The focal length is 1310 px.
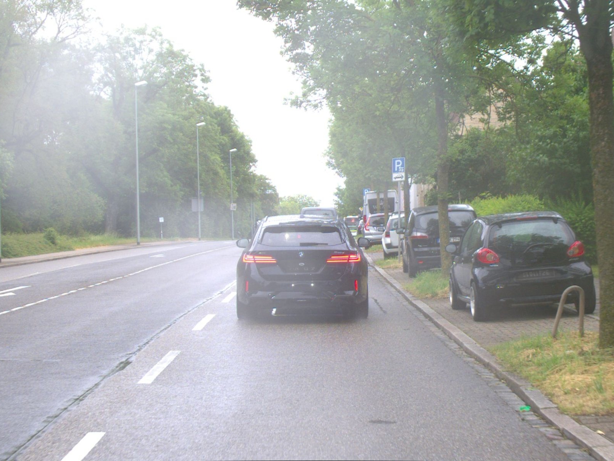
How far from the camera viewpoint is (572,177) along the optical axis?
31.9m

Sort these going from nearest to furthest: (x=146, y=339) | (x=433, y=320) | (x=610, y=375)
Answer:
(x=610, y=375) → (x=146, y=339) → (x=433, y=320)

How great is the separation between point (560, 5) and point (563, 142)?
1941 centimetres

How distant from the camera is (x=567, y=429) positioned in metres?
9.32

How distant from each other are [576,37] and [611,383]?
332 centimetres

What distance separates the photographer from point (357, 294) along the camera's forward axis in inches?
697

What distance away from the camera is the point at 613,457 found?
8.05m

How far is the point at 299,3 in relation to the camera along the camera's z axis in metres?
24.7

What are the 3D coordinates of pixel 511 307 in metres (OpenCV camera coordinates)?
(2.80, 1.05, 17.98)

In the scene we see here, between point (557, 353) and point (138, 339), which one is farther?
point (138, 339)

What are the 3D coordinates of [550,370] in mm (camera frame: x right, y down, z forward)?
(2202, 1254, 11886)

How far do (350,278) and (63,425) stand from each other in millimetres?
8646

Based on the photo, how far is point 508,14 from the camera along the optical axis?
38.1 feet

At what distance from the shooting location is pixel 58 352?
15.0 meters

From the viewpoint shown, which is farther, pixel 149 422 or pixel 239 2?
pixel 239 2

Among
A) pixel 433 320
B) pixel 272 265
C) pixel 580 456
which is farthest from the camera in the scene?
pixel 433 320

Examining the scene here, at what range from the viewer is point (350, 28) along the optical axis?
24.1 meters

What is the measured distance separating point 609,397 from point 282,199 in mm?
8391

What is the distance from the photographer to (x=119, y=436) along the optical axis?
9.19m

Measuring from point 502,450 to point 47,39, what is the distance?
73.0 meters

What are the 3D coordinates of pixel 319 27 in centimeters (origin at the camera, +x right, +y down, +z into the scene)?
(22, -370, 2418)

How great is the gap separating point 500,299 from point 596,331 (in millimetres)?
3257
